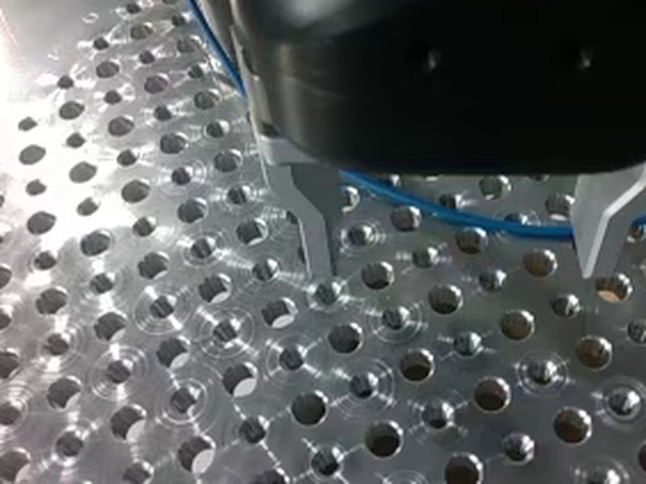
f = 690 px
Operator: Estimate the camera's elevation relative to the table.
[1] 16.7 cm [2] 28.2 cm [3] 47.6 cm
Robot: 1
